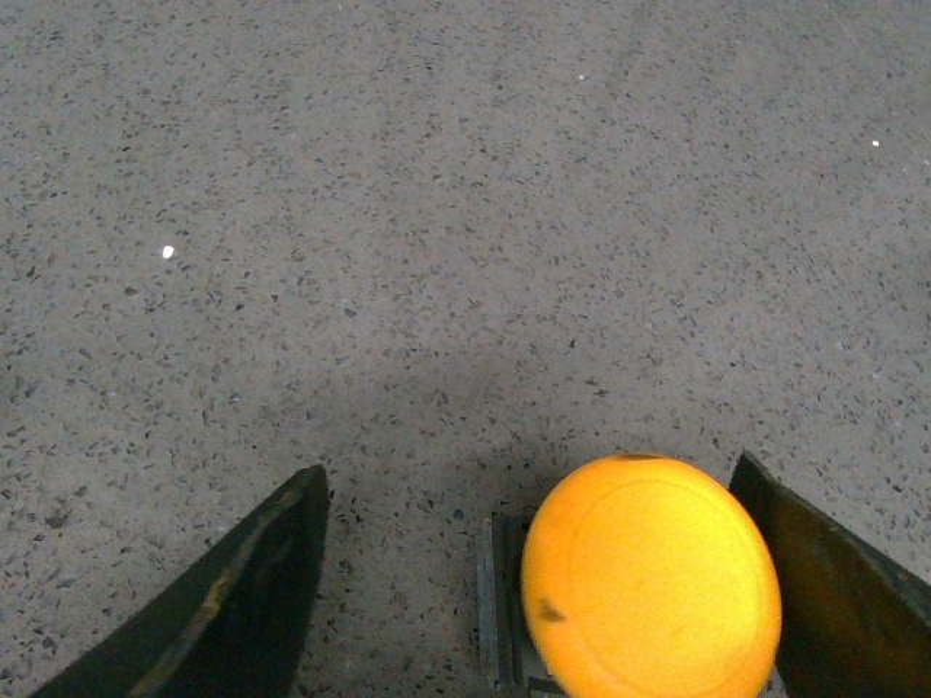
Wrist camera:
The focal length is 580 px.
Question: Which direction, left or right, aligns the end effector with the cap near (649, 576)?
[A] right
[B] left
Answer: A

